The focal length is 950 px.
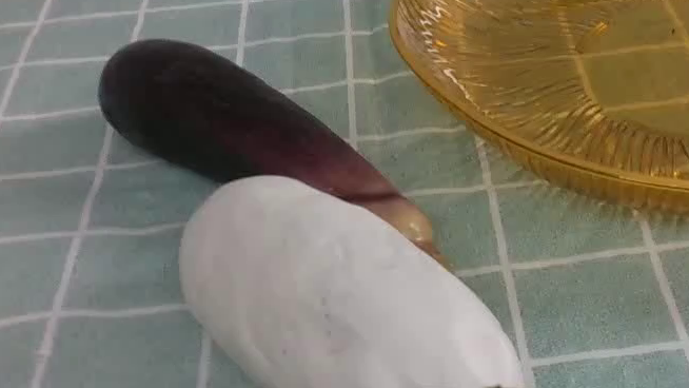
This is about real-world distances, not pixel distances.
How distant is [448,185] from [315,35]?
0.402 feet

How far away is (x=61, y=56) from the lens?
433 millimetres

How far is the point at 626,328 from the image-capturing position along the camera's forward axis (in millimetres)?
274

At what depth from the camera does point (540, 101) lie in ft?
1.204

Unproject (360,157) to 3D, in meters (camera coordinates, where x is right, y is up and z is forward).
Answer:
(0.005, 0.012, 0.308)

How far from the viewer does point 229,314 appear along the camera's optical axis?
0.251 m

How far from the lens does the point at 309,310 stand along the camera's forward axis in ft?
0.750

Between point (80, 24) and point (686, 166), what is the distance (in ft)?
0.916

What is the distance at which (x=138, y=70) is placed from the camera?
34.4cm

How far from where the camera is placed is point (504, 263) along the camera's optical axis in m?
0.301

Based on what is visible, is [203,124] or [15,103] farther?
[15,103]

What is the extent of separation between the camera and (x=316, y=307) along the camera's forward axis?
22.8cm

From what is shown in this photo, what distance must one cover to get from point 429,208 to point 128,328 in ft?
0.344

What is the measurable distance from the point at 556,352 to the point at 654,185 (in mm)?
58

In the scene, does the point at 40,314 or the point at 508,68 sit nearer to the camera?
the point at 40,314

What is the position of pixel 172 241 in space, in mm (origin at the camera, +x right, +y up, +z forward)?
(-58, -16, 329)

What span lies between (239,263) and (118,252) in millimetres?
91

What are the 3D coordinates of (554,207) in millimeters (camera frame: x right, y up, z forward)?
(71, -4, 318)

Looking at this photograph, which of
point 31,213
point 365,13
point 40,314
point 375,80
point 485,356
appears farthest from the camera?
point 365,13

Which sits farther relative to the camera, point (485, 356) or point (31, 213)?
point (31, 213)

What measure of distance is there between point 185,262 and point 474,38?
0.181 meters

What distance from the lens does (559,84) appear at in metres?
0.374

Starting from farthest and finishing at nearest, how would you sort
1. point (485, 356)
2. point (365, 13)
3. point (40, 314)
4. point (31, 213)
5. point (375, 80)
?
point (365, 13), point (375, 80), point (31, 213), point (40, 314), point (485, 356)
